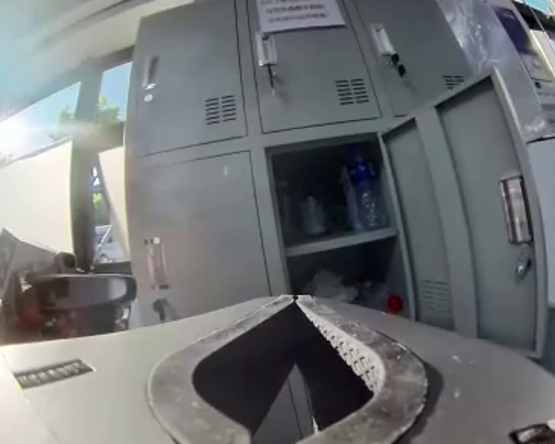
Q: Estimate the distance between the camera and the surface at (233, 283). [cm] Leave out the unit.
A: 45.5
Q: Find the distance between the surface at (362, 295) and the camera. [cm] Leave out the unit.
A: 62.6
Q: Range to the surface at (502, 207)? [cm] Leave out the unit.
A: 24.7
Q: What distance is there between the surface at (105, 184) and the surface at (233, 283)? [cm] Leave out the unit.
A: 143.0
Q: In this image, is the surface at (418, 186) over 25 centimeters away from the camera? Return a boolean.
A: True
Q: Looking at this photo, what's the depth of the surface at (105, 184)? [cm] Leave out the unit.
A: 135.5
